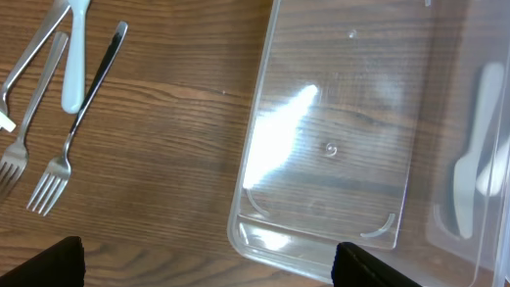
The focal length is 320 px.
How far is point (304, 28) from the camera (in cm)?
32.3
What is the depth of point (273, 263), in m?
0.208
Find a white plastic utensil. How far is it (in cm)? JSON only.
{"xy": [490, 81], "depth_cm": 31.9}
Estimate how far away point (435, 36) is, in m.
0.323
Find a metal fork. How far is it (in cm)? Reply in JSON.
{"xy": [54, 181], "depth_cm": 30.6}
